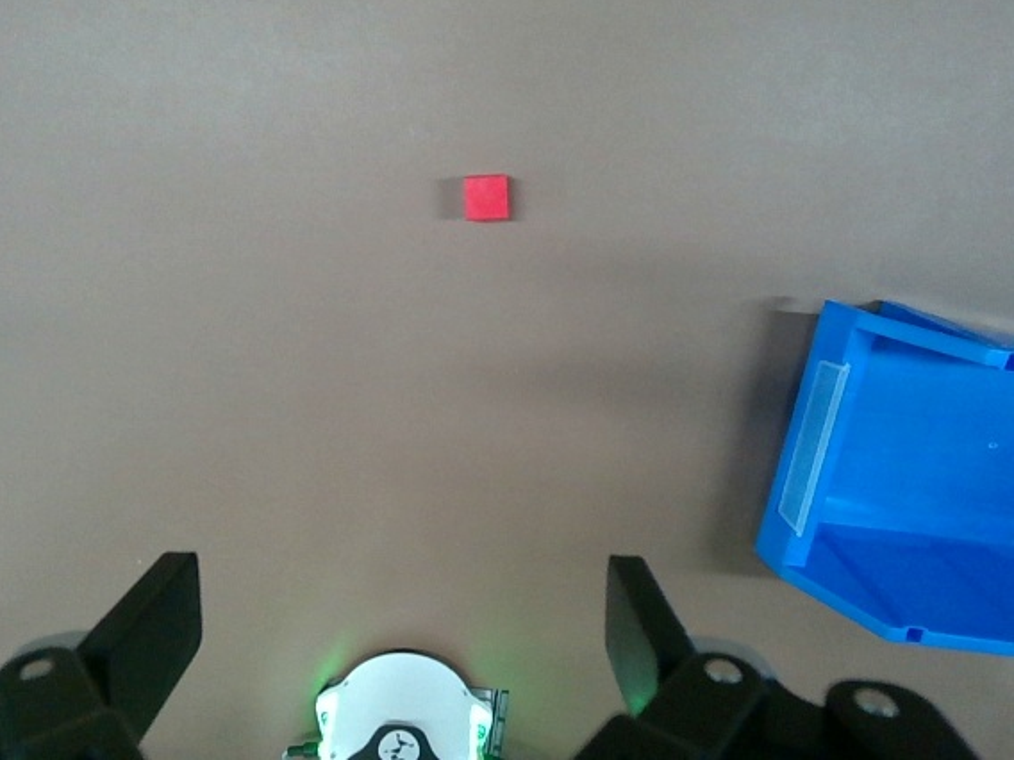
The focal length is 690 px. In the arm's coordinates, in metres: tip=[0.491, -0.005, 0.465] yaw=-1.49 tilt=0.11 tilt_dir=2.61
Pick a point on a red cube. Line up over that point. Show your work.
Red cube: pixel (488, 195)
Spot straight below the gripper: (469, 318)
Gap right in the image ≈ 0.018 m
Gap up in the image ≈ 0.105 m
Image right, in the arm's axes = (cos(yaw), sin(yaw)) = (cos(-1.49), sin(-1.49)) = (0.081, -0.997)
Image up, in the arm's axes = (-sin(yaw), cos(yaw)) = (0.997, 0.081)
Move = gap right × image right + gap up × image up = 0.018 × (0.081, -0.997) + 0.105 × (0.997, 0.081) = (0.106, -0.009) m
Target = tip + move = (0.491, -0.005) + (0.106, -0.009) = (0.597, -0.014) m
Length of the move = √(0.106² + (-0.009)²) = 0.106 m
Lined up to begin with (within 0.02 m)? 0.106 ≥ 0.02, so no
